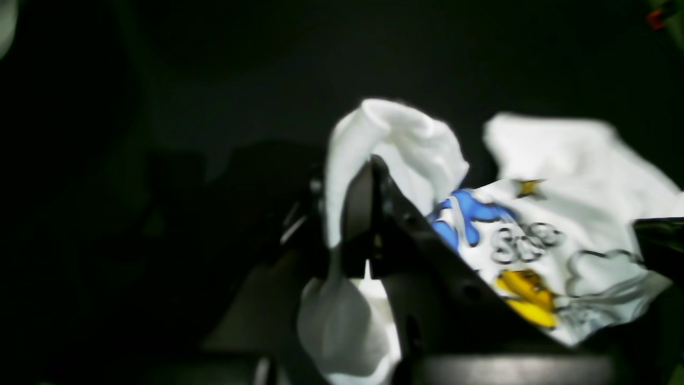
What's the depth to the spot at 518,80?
around 342 mm
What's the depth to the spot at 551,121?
around 338 mm
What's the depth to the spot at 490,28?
around 350 mm
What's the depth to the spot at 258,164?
around 263 mm
